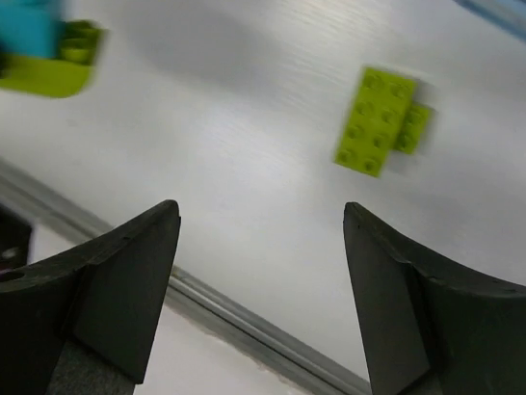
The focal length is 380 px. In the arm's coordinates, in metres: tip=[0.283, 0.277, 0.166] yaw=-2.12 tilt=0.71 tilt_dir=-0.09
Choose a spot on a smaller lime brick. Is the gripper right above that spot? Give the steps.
Smaller lime brick: pixel (418, 115)
Where the gripper would land: (338, 141)
Offset right in the picture ≈ 0.055 m
Offset up in the picture ≈ 0.024 m
Picture right, in the arm's axes = (cos(yaw), sin(yaw)) = (cos(-2.12), sin(-2.12)) = (-0.522, -0.853)
Picture up, in the arm's axes = (-sin(yaw), cos(yaw)) = (0.853, -0.522)
Move = offset right · picture right + offset up · picture up = 0.055 · (-0.522, -0.853) + 0.024 · (0.853, -0.522) = (-0.008, -0.059) m
Goal = tip + move = (0.283, 0.277) + (-0.008, -0.059) = (0.275, 0.218) m
Distance to move = √((-0.008)² + (-0.059)²) = 0.060 m
Lined up (within 0.02 m)? 0.060 ≥ 0.02, so no
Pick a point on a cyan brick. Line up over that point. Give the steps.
Cyan brick: pixel (12, 2)
Where the gripper would land: (338, 141)
Offset right in the picture ≈ -0.082 m
Offset up in the picture ≈ 0.076 m
Picture right, in the arm's axes = (cos(yaw), sin(yaw)) = (cos(-2.12), sin(-2.12)) = (-0.522, -0.853)
Picture up, in the arm's axes = (-sin(yaw), cos(yaw)) = (0.853, -0.522)
Move = offset right · picture right + offset up · picture up = -0.082 · (-0.522, -0.853) + 0.076 · (0.853, -0.522) = (0.108, 0.030) m
Goal = tip + move = (0.283, 0.277) + (0.108, 0.030) = (0.391, 0.307) m
Distance to move = √(0.108² + 0.030²) = 0.112 m
Lined up already (within 0.02 m)? 0.112 ≥ 0.02, so no
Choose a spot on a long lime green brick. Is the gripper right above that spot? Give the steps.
Long lime green brick: pixel (382, 101)
Where the gripper would land: (338, 141)
Offset right in the picture ≈ 0.033 m
Offset up in the picture ≈ 0.033 m
Picture right, in the arm's axes = (cos(yaw), sin(yaw)) = (cos(-2.12), sin(-2.12)) = (-0.522, -0.853)
Picture up, in the arm's axes = (-sin(yaw), cos(yaw)) = (0.853, -0.522)
Move = offset right · picture right + offset up · picture up = 0.033 · (-0.522, -0.853) + 0.033 · (0.853, -0.522) = (0.011, -0.045) m
Goal = tip + move = (0.283, 0.277) + (0.011, -0.045) = (0.294, 0.232) m
Distance to move = √(0.011² + (-0.045)²) = 0.046 m
Lined up (within 0.02 m)? 0.046 ≥ 0.02, so no
